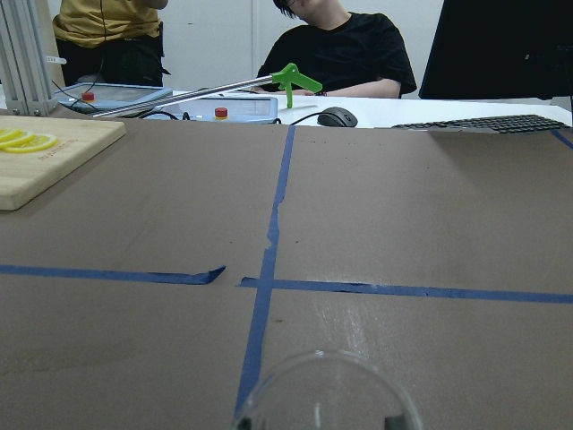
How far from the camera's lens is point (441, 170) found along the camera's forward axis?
0.50 m

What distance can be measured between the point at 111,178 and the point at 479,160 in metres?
0.45

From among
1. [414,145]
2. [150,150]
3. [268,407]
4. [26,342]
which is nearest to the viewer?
[268,407]

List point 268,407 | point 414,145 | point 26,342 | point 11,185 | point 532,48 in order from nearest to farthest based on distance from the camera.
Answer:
point 268,407, point 26,342, point 11,185, point 414,145, point 532,48

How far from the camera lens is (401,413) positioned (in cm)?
20.8

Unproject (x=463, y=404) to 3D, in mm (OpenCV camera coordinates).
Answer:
(91, 99, 215)

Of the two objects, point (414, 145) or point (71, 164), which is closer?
point (71, 164)

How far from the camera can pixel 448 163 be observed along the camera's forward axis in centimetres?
52.2

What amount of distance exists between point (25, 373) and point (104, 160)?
1.053ft

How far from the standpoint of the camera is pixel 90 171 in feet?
1.53

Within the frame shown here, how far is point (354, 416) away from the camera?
20.6 cm

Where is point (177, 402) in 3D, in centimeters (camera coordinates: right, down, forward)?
(-5.6, 9.6, 21.0)

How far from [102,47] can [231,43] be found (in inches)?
38.47

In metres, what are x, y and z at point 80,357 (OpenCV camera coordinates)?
(-0.117, 0.081, 0.233)

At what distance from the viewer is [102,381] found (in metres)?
0.22

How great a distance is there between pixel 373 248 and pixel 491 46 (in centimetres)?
49.8

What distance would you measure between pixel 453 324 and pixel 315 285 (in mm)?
94

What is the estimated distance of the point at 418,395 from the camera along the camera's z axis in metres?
0.22

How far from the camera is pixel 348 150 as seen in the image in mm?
555

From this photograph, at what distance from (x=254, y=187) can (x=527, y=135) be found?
0.45 metres

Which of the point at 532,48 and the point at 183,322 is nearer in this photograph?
the point at 183,322

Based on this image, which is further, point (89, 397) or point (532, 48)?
point (532, 48)

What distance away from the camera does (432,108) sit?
1187mm
